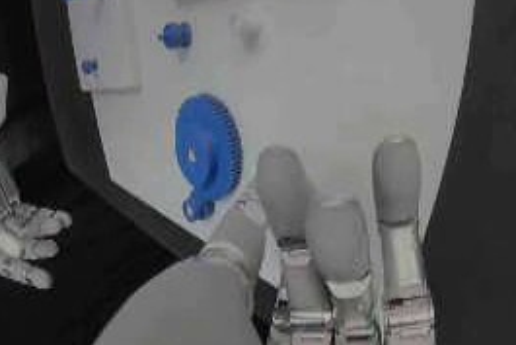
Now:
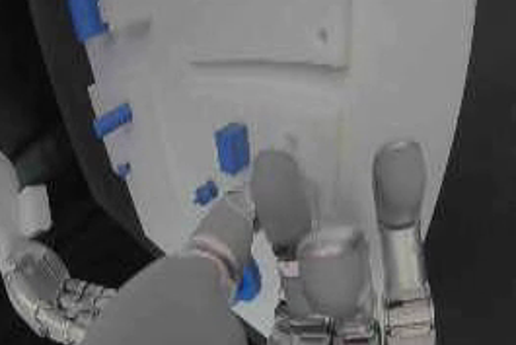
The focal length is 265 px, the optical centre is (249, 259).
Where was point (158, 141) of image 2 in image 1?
[129, 10]
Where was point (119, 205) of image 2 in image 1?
[89, 156]
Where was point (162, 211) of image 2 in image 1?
[127, 123]
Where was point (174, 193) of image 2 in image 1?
[140, 82]
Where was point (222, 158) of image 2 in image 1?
out of view
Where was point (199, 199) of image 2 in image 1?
[165, 39]
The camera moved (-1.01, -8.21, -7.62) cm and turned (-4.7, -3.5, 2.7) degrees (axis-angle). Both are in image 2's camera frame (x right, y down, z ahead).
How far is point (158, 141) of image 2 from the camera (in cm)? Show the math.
Same point in image 1: (129, 10)
Lens distortion: too large to triangulate
Depth by eye ≈ 23.7 cm
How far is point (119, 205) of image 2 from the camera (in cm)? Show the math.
Same point in image 1: (89, 156)
Lens distortion: too large to triangulate
Depth by eye ≈ 49.4 cm
